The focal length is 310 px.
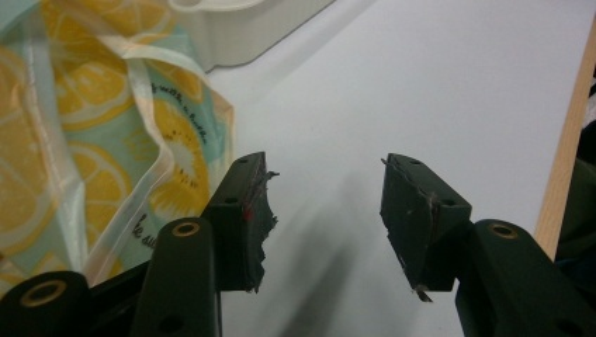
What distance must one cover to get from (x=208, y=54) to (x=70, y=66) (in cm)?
7.4

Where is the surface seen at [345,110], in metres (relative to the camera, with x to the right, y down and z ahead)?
(0.025, -0.032, 0.164)

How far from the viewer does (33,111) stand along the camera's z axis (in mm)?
72

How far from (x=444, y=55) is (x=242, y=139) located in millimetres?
146

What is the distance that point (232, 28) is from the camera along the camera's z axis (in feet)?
0.487

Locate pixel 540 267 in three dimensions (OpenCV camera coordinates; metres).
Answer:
(0.046, 0.019, 0.057)

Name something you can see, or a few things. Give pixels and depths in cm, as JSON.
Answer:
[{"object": "pale handle strap", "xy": [144, 82], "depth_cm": 10.5}, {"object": "lemon-print bag", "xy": [92, 141], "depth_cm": 9.1}]

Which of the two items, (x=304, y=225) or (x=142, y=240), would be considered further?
(x=304, y=225)

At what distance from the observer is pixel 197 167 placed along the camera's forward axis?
108 mm

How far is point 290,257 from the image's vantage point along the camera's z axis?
11.9cm

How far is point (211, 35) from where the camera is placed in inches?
5.83

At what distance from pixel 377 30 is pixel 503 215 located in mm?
140

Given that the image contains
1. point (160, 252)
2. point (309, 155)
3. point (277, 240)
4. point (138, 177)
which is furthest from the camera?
point (309, 155)

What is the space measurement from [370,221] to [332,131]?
5.0cm

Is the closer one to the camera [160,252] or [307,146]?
[160,252]

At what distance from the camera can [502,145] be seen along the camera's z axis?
162 mm

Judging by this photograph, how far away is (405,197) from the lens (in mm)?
87

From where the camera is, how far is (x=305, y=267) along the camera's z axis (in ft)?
0.387
